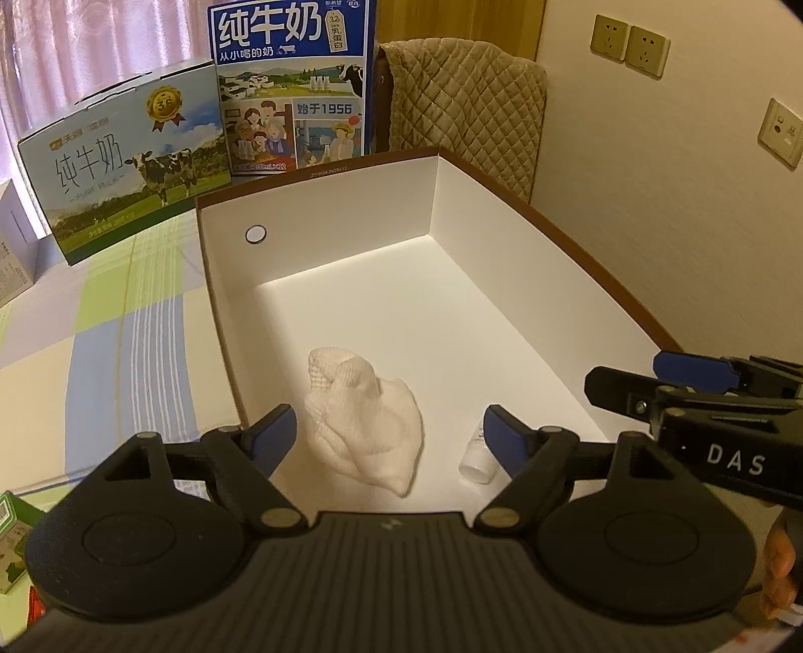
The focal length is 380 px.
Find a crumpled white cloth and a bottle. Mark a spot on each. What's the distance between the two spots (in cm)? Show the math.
Crumpled white cloth: at (364, 427), depth ≈ 23.2 cm
Bottle: at (477, 455), depth ≈ 23.9 cm
Offset across the image ≈ 7.9 cm
Depth offset = 23.9 - 23.2 = 0.7 cm
Straight-line distance = sqrt(offset across the image^2 + depth offset^2) = sqrt(7.9^2 + 0.7^2) = 7.9 cm
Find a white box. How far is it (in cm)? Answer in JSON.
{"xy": [321, 226], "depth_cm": 35.2}
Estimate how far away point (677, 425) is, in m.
0.093
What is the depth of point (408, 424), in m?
0.258
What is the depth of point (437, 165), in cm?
36.4
